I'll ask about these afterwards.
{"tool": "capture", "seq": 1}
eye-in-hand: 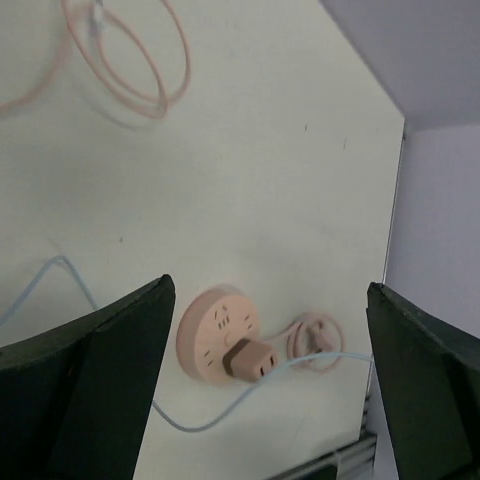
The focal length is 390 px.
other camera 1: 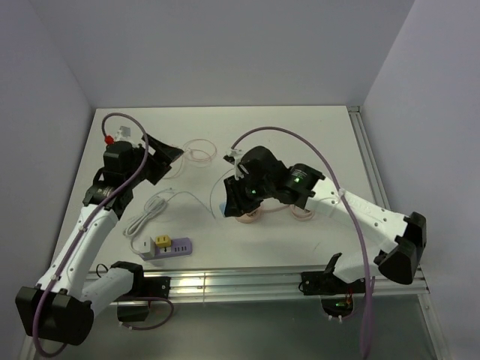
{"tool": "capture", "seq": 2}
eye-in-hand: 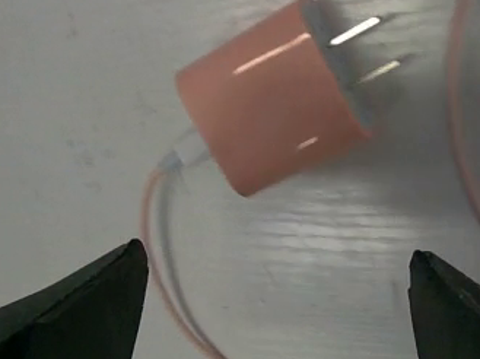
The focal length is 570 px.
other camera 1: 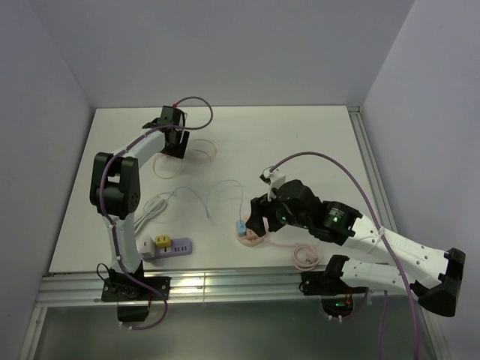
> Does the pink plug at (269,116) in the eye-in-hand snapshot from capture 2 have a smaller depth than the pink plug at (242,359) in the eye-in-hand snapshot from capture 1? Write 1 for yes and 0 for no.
1
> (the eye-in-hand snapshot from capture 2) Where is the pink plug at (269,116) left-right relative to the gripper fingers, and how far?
left: 0.003 metres
